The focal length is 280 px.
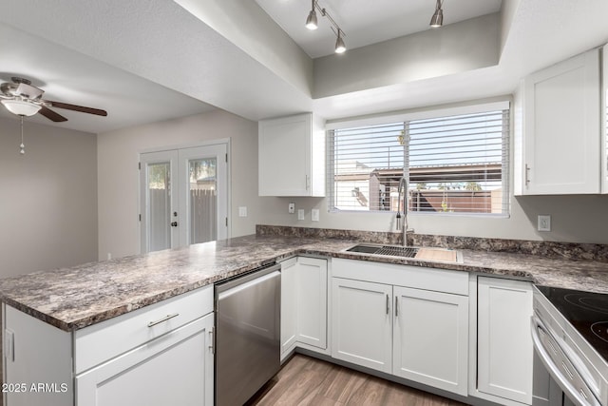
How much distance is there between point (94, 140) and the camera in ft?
14.5

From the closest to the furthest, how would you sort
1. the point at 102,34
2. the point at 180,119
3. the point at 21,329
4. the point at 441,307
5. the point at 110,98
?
the point at 21,329 < the point at 102,34 < the point at 441,307 < the point at 110,98 < the point at 180,119

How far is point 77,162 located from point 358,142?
4273mm

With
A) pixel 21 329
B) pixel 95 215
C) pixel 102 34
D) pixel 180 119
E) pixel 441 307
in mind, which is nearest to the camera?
pixel 21 329

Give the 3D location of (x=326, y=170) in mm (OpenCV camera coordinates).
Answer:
(220, -319, 2723)

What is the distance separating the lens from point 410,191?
242 centimetres

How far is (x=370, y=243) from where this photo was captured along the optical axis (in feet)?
7.96

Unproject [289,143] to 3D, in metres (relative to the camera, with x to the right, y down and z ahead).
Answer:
(-0.14, -0.56, 2.56)

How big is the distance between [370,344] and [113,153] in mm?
4472

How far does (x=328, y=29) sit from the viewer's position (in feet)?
6.05

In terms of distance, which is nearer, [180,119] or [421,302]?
[421,302]

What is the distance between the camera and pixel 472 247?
2.12m

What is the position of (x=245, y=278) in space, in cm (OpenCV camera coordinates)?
(-34, 43, 159)

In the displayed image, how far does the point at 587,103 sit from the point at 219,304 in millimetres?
2192

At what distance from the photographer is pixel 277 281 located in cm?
187

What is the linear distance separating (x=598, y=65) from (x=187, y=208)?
3728 millimetres

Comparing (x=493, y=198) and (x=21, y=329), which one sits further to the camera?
(x=493, y=198)

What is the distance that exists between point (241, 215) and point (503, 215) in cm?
245

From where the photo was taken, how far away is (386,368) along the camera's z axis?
1.87m

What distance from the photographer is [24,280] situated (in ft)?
4.06

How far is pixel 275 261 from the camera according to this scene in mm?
1876

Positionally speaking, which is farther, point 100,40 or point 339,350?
point 339,350

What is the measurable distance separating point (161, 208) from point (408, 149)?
10.6 ft
